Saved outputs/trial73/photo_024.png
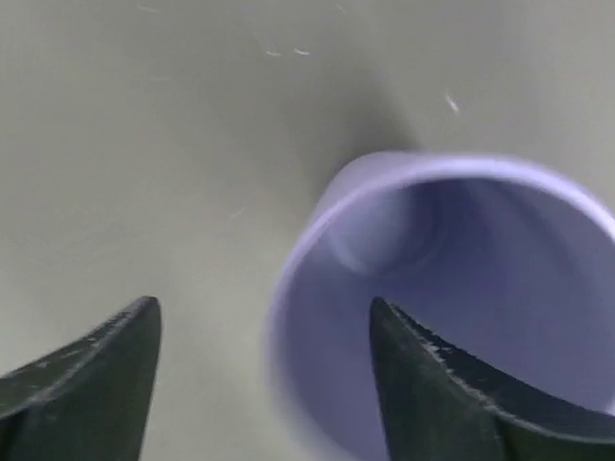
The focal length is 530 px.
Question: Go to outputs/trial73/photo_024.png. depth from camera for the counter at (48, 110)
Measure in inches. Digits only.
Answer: 9.3

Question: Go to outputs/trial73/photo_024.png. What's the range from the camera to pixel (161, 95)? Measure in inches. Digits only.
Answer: 9.2

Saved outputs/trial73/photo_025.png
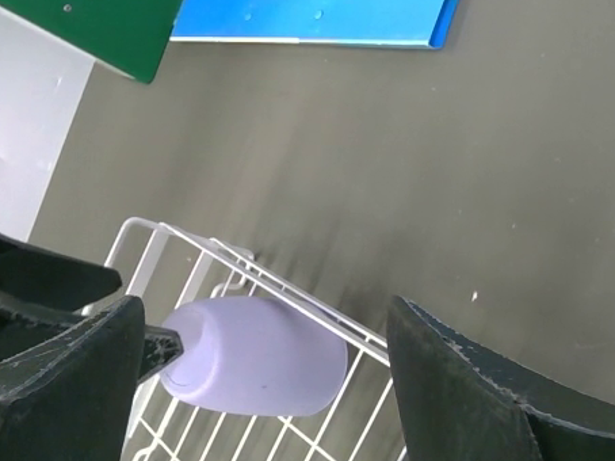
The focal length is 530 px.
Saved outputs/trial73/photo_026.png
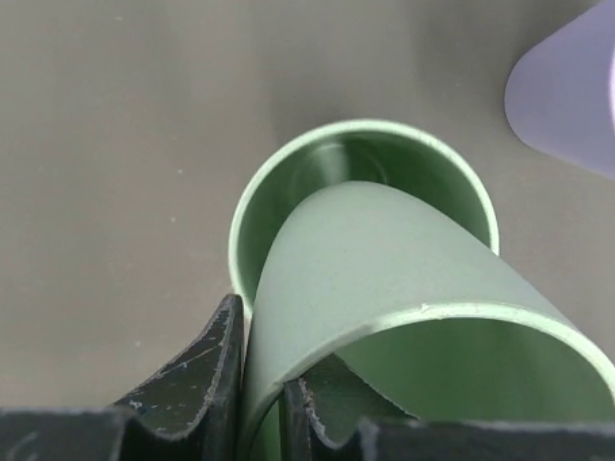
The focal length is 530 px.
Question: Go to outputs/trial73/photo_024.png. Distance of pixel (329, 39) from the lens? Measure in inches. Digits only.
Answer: 9.0

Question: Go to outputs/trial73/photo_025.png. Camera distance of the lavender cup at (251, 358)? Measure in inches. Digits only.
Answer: 11.5

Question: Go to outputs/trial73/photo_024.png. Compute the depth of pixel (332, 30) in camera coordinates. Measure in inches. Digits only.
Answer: 9.0

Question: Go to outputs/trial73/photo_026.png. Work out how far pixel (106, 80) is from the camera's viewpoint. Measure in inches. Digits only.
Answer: 11.3

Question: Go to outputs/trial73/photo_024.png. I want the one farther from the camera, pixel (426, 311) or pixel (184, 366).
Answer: pixel (184, 366)

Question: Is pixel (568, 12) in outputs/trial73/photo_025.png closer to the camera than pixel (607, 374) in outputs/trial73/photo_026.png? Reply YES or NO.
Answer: NO

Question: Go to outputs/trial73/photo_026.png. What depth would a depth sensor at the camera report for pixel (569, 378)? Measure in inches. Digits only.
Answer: 4.7

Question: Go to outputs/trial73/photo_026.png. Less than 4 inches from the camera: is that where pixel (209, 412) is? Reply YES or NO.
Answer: YES

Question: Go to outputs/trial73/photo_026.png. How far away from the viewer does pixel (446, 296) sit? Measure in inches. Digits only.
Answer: 3.8

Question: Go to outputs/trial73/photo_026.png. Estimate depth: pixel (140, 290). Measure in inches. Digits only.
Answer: 12.2

